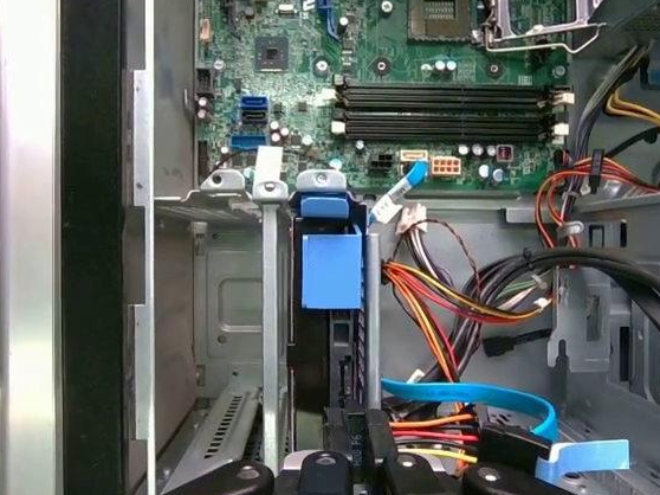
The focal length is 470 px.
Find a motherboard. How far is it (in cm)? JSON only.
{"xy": [351, 63], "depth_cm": 30.3}
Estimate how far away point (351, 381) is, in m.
0.17
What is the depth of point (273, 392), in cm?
16.7
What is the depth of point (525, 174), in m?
0.31
